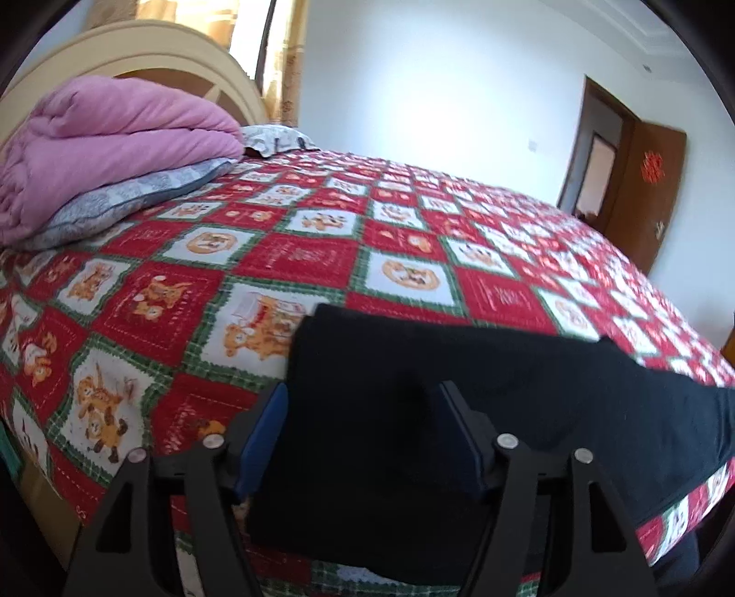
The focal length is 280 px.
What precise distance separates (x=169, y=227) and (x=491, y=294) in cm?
35.9

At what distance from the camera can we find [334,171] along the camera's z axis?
68.5 centimetres

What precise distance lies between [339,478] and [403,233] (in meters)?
0.292

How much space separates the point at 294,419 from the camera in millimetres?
115

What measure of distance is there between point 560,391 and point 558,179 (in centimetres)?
281.7

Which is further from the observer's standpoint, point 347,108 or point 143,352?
point 347,108

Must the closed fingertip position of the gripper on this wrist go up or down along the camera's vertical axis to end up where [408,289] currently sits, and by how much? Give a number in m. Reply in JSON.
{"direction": "up", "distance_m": 0.054}

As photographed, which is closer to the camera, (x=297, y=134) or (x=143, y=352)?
(x=143, y=352)

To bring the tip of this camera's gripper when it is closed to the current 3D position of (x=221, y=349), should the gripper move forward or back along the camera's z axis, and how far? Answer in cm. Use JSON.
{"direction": "forward", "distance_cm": 2.2}

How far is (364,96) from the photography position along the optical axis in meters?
1.742

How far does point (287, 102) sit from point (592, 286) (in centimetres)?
180.2

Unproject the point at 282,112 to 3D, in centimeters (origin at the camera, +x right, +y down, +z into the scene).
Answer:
(-46.6, -123.2, 135.6)

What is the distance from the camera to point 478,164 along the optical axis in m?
1.994

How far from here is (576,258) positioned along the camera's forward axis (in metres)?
0.482

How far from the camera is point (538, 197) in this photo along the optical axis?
2.070 meters

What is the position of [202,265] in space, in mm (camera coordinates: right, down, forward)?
(-133, -40, 211)

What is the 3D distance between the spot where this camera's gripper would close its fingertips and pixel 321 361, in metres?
0.022

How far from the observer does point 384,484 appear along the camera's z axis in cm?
10.0

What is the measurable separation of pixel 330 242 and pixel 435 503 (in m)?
0.240

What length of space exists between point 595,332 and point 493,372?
21.4 cm

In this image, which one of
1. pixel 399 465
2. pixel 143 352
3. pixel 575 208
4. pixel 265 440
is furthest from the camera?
pixel 575 208

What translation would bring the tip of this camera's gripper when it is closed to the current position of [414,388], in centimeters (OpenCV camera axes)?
(2.7, 0.2, 0.1)

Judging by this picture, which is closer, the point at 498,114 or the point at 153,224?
the point at 153,224

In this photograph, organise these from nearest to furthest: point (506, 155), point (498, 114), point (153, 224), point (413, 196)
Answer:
point (153, 224), point (413, 196), point (498, 114), point (506, 155)

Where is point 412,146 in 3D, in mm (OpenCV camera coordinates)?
(437, -1362, 1976)

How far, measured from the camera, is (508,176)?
6.594 ft

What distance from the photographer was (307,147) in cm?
111.9
